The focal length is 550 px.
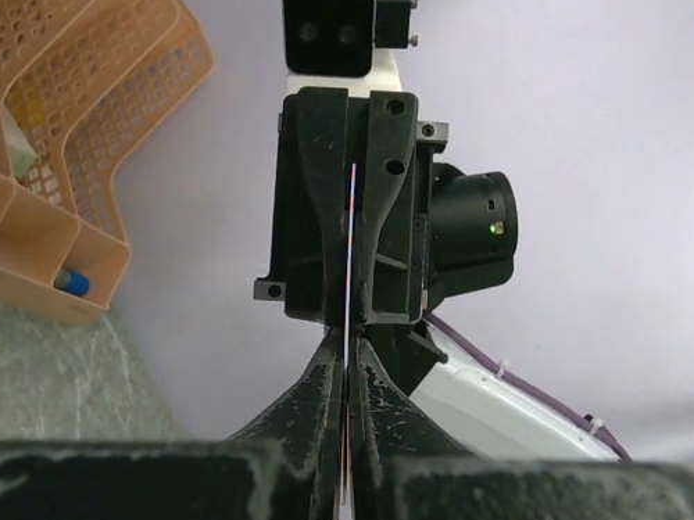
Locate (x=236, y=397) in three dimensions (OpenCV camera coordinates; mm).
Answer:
(-152, 190, 744)

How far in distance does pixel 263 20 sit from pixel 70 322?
454 mm

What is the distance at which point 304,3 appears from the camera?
246 mm

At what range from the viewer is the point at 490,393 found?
365 millimetres

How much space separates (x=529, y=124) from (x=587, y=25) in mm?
146

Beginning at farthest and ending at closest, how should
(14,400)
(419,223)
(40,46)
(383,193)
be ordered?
(40,46) > (14,400) > (419,223) > (383,193)

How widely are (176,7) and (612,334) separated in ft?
2.276

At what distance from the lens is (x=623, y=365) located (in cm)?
73.6

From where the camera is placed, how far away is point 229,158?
740mm

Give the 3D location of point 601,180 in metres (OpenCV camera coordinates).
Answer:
(0.341, -0.106, 0.726)

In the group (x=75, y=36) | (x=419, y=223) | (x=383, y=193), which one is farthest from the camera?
(x=75, y=36)

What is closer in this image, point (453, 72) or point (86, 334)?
point (86, 334)

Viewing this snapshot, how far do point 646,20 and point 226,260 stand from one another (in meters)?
0.638

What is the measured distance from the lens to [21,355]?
51.5cm

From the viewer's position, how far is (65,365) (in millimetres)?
566

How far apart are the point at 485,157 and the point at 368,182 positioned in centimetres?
56.1

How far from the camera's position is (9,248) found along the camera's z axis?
0.545m

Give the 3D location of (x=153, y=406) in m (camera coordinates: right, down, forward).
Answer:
(-0.243, 0.185, 0.675)

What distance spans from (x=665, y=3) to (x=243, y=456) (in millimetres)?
872

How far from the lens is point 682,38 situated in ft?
2.352

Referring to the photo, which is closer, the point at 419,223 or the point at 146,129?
the point at 419,223

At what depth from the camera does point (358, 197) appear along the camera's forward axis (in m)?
0.205
